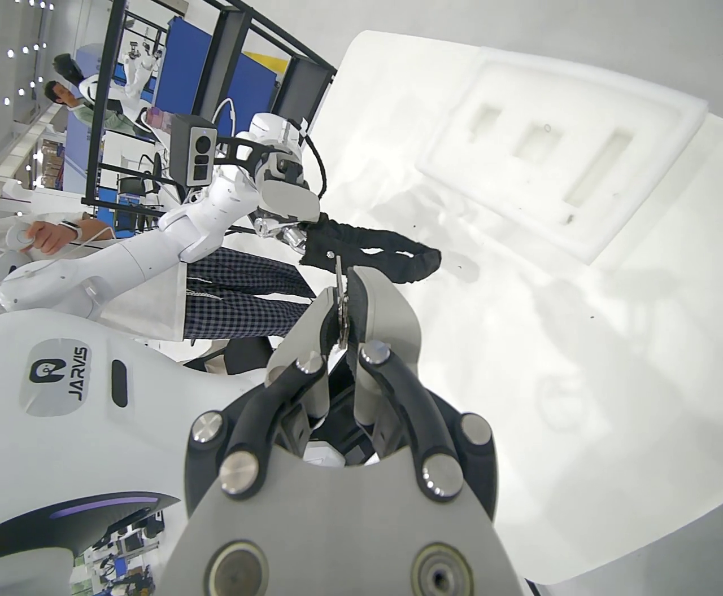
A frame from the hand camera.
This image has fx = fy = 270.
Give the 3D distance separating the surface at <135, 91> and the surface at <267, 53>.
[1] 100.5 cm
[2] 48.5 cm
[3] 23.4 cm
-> [1] 100.5 cm
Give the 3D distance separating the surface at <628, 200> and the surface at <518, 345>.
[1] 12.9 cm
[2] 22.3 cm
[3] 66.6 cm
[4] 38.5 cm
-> [2] 22.3 cm
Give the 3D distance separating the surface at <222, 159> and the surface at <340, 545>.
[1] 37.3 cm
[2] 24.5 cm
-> [1] 37.3 cm
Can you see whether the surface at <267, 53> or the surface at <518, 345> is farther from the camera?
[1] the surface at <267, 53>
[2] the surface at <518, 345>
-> [1] the surface at <267, 53>
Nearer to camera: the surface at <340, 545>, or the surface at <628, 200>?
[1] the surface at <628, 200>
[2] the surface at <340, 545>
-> [2] the surface at <340, 545>
